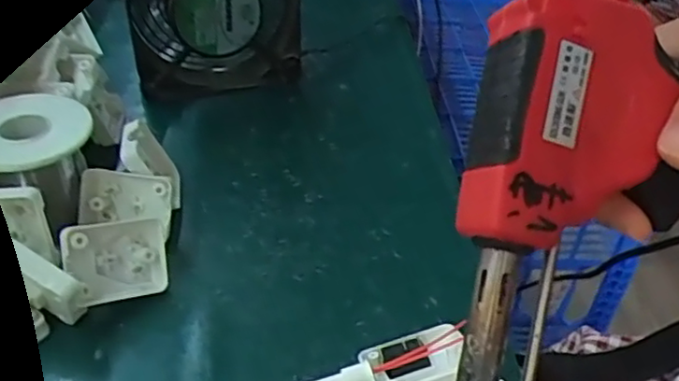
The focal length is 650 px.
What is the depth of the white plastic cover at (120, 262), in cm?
32.1
